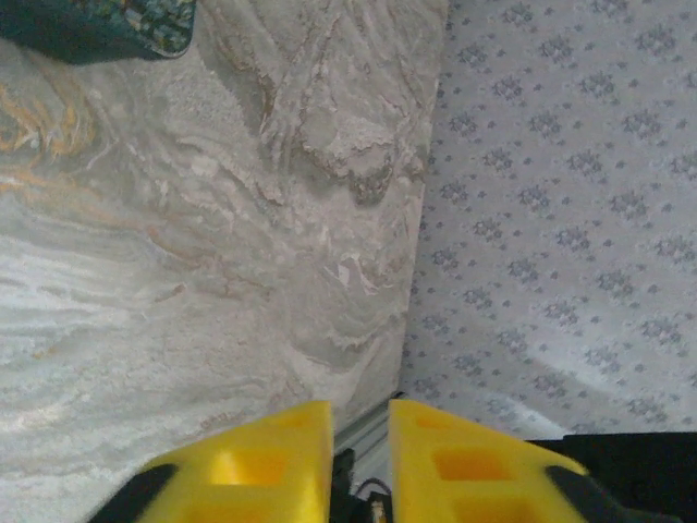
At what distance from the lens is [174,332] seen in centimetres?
30.1

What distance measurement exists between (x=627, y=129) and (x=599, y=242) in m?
0.168

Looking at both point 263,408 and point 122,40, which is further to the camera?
point 263,408

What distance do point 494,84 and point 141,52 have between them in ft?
2.120

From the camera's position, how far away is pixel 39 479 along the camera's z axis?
23.4 cm

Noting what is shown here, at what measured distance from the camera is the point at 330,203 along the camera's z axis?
45.3 cm

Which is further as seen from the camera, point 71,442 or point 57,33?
point 71,442

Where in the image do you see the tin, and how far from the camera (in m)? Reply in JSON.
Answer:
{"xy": [98, 22], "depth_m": 0.157}

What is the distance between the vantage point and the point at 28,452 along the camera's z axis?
227 millimetres

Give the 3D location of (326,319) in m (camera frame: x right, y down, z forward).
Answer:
(-0.031, 0.065, 0.481)

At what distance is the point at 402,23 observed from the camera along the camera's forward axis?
538 mm

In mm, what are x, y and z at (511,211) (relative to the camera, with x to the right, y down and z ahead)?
(256, -82, 693)

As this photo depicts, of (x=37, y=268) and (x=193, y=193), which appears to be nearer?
(x=37, y=268)

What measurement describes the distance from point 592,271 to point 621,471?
58.1 cm

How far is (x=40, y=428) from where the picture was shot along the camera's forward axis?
23.1cm

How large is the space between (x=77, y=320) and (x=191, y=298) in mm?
80

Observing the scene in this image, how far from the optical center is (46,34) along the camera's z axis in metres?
0.177

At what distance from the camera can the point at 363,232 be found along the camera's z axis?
52.9cm
